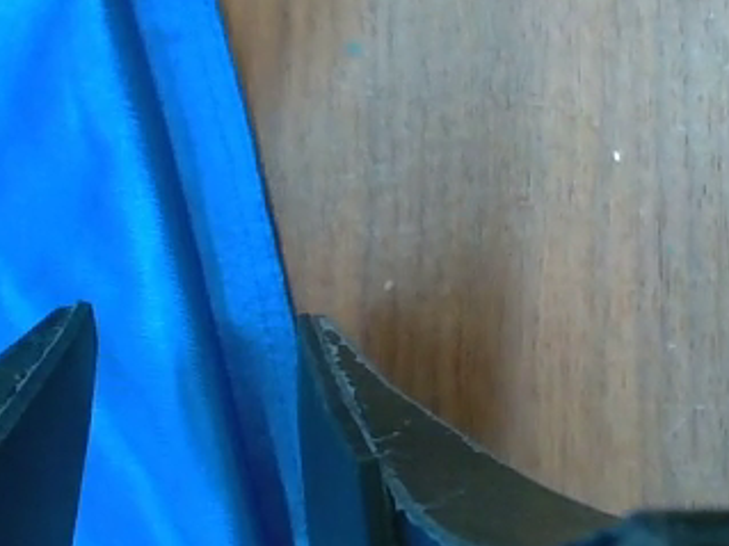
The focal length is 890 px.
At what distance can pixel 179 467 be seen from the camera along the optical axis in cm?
18.5

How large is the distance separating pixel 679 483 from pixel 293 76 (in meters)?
0.10

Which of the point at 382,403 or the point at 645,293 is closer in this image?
the point at 382,403

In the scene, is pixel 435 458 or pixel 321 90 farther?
pixel 321 90

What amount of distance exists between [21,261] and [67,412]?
83 millimetres

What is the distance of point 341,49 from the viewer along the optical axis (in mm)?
175

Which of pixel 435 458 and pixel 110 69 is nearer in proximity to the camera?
pixel 435 458

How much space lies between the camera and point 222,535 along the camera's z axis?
7.09 inches

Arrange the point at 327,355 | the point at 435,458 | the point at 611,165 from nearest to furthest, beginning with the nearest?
1. the point at 435,458
2. the point at 327,355
3. the point at 611,165

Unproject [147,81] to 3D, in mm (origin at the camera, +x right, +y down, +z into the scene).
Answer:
(-44, -39, 175)

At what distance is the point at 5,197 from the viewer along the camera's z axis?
190 mm

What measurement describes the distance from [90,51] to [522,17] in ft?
0.28

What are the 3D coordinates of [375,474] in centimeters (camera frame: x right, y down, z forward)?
(0.1, 1.9, 8.6)

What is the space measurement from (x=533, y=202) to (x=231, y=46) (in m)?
0.07

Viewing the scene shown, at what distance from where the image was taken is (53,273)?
7.43 inches

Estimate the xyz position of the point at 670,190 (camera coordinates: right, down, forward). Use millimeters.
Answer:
(54, -15, 166)

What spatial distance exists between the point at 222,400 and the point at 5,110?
0.08 metres

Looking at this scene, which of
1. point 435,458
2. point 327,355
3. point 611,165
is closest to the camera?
point 435,458

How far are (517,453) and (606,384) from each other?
2.1 centimetres

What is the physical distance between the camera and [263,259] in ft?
0.59

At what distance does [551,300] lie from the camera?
17.1 cm

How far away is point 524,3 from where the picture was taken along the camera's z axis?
0.550ft

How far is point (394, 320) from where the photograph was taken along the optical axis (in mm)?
177
